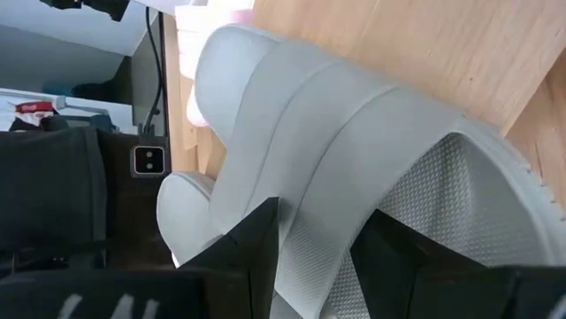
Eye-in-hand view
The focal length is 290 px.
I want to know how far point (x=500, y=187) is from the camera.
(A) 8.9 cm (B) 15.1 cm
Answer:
(A)
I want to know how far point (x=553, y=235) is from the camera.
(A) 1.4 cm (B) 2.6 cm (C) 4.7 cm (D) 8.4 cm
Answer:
(D)
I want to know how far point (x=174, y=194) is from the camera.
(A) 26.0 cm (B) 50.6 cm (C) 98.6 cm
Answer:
(A)
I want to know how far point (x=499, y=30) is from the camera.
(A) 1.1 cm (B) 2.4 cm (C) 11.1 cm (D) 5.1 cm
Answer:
(C)
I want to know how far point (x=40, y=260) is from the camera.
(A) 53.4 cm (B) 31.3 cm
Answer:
(A)
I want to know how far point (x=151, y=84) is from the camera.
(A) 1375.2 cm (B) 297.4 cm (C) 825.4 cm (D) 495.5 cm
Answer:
(B)
